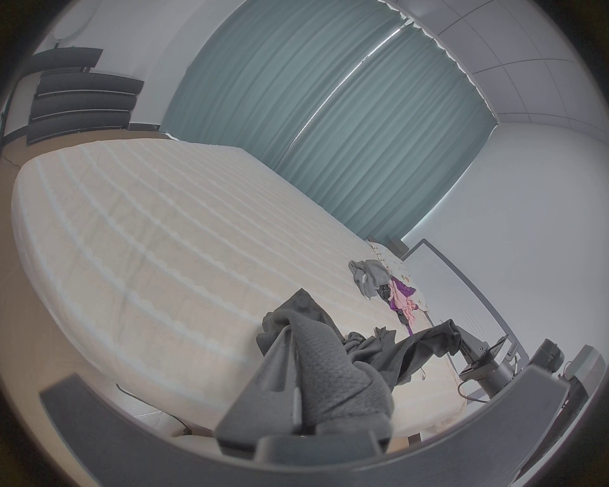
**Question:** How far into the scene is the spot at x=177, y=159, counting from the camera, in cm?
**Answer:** 48.1 cm

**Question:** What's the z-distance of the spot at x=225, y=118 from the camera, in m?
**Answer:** 1.382 m

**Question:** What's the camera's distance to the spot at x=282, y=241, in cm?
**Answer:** 55.3 cm

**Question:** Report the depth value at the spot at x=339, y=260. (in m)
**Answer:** 0.764 m

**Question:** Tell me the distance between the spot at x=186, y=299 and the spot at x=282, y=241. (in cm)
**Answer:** 36.6 cm

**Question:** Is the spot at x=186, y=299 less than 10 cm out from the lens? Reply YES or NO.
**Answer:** NO

